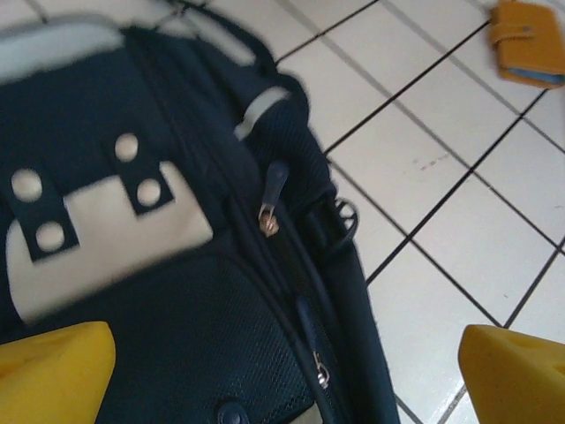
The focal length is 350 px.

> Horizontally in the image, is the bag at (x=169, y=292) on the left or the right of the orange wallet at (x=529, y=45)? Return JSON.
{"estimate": "left"}
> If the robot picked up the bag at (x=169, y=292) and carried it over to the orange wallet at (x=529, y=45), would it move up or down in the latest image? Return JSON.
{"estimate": "up"}
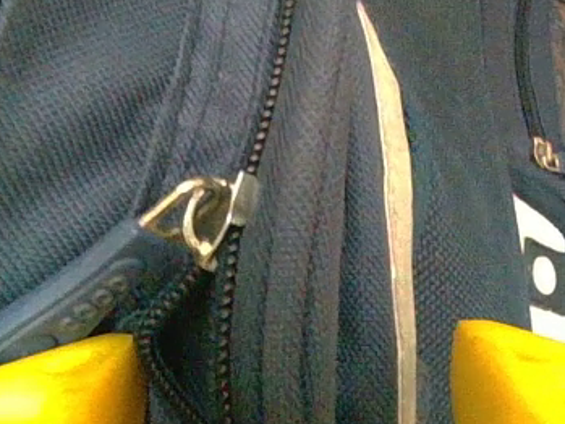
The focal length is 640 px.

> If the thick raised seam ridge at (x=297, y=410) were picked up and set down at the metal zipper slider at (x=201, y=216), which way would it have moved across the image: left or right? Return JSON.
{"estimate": "left"}
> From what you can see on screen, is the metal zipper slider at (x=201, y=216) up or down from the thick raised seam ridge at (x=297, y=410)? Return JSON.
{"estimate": "up"}
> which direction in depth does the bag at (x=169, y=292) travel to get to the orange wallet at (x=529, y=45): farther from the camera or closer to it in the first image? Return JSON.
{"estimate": "farther"}
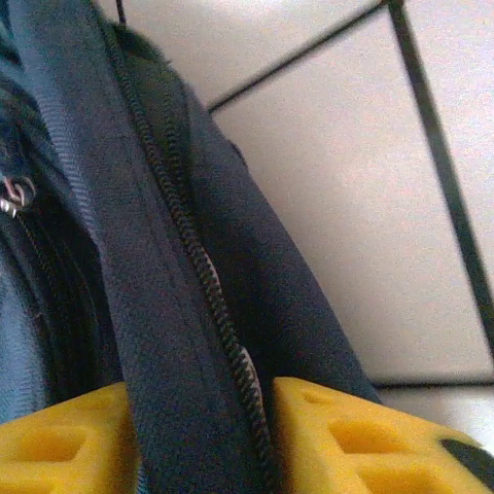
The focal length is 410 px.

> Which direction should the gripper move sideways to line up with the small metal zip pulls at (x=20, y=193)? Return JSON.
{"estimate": "left"}
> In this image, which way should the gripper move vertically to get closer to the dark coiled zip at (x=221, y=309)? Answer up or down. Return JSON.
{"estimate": "up"}
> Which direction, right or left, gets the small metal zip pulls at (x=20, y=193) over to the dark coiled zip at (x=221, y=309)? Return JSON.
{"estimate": "right"}
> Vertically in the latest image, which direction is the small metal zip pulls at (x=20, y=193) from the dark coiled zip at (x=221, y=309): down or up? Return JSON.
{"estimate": "up"}
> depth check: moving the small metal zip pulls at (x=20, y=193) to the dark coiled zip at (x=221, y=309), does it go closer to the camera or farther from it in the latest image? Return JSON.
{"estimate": "closer"}
